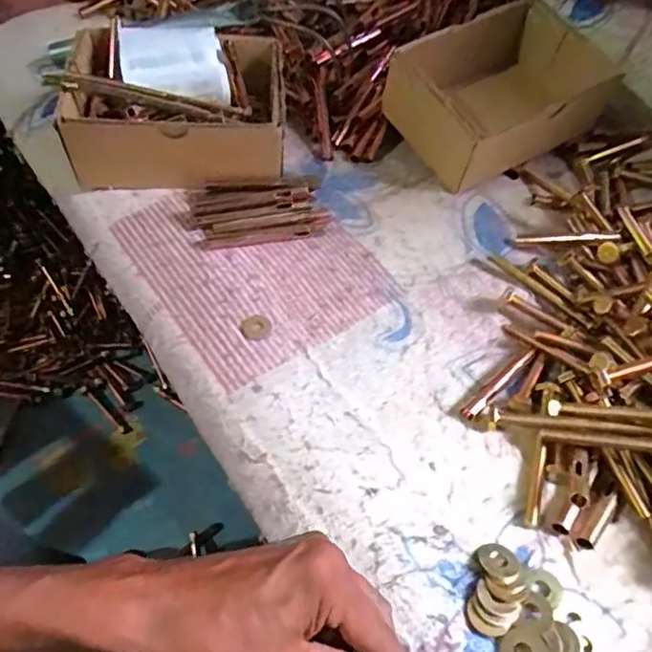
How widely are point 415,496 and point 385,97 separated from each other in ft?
1.330

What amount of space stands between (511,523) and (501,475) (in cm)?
3.3

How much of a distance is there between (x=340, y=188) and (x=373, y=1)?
0.758ft

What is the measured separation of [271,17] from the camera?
584mm

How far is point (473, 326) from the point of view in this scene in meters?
0.466

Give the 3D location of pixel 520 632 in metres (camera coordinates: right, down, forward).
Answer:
(0.109, 0.172, 0.324)

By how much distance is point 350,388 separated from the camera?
42.0 centimetres

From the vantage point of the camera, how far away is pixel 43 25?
0.650 metres

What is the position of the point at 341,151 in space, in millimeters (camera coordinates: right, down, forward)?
(16, -176, 582)

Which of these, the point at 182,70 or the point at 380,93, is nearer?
the point at 182,70

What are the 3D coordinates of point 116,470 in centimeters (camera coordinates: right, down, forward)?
(-32.2, 22.2, 88.7)

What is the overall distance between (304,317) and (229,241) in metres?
0.096

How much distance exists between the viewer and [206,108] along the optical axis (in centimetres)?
49.3

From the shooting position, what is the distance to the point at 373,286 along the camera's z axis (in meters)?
0.480

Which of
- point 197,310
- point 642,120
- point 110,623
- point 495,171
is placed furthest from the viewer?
point 642,120

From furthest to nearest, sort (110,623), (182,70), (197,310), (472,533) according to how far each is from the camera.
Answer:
1. (182,70)
2. (197,310)
3. (472,533)
4. (110,623)

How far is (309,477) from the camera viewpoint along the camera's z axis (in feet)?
1.226

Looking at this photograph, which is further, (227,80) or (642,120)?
(642,120)

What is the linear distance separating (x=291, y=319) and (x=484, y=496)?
0.189 meters

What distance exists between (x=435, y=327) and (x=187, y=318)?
0.641 ft

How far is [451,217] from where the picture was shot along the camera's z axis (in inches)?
20.94

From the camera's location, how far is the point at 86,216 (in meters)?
0.513

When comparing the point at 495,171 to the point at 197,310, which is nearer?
the point at 197,310
